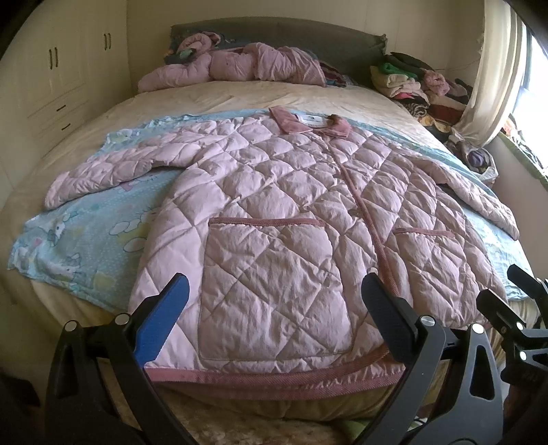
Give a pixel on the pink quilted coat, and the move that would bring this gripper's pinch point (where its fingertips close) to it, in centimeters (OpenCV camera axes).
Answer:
(274,205), offset (0.2, -5.1, 15.4)

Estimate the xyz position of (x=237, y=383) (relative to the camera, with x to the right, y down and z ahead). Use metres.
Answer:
(-0.033, 0.153, 0.150)

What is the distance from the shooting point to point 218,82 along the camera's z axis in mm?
1207

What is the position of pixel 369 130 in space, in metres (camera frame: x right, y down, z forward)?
(0.321, -0.295, 0.614)

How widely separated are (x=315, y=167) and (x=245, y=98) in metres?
0.688

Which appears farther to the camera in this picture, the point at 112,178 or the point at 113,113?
the point at 113,113

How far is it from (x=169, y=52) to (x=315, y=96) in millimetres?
1305

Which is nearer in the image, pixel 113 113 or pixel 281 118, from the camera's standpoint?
pixel 281 118

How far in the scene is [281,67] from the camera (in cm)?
114.4

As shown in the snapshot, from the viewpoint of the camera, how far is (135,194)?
0.333 m

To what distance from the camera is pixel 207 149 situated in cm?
39.9

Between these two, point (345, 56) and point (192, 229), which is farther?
point (345, 56)

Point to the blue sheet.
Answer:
[86,246]

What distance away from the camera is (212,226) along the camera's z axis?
254 mm

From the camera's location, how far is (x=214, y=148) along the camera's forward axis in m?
0.404

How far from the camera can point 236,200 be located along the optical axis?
0.968 ft

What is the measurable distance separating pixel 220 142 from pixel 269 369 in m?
0.424

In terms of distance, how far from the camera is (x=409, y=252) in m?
0.238

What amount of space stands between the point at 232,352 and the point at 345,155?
0.443 metres
